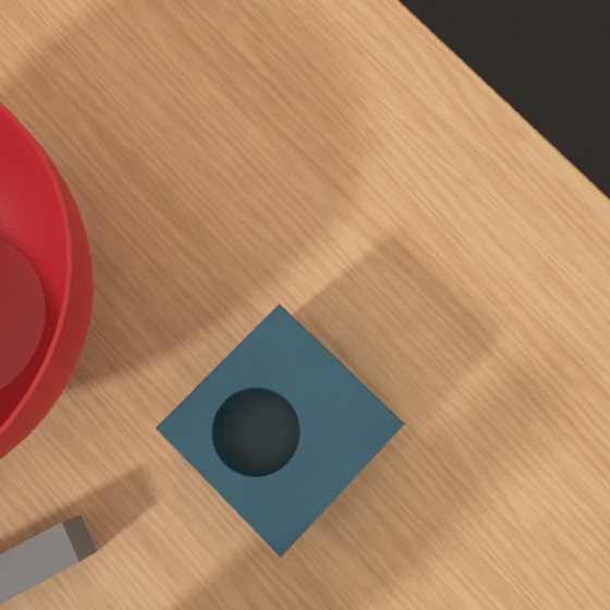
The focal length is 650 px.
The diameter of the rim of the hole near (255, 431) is 3.1 cm.
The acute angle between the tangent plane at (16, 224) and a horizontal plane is 41°.
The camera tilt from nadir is 11°.
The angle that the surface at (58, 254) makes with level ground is 48°.
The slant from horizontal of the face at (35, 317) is 0°.
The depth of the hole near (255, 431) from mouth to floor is 2.8 cm.
